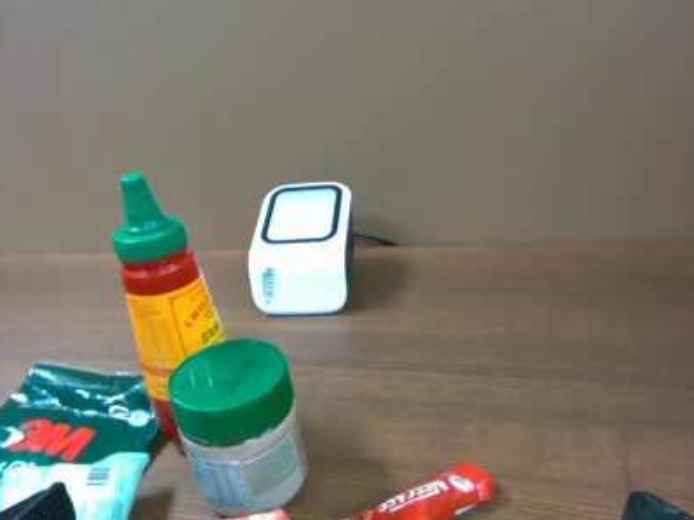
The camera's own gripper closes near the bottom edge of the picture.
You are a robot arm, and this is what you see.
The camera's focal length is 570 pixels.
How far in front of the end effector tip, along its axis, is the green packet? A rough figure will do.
For the fingertips to be even with the green packet, the arm must advance 26 cm.
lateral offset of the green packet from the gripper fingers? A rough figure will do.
I need to move sideways to line up with the green packet, and the move is 20 cm to the left.
